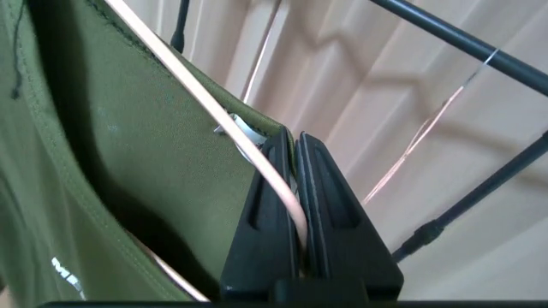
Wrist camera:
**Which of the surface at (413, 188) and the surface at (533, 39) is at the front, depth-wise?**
Should be the surface at (533, 39).

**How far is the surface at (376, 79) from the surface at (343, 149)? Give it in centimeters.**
~22.2 centimetres

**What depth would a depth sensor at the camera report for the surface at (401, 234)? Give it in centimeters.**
Close to 86.1 centimetres.

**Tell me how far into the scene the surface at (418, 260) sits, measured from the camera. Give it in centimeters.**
About 88.4 centimetres.

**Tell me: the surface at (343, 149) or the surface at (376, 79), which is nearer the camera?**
the surface at (376, 79)

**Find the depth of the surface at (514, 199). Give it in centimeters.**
Its depth is about 67.7 centimetres.

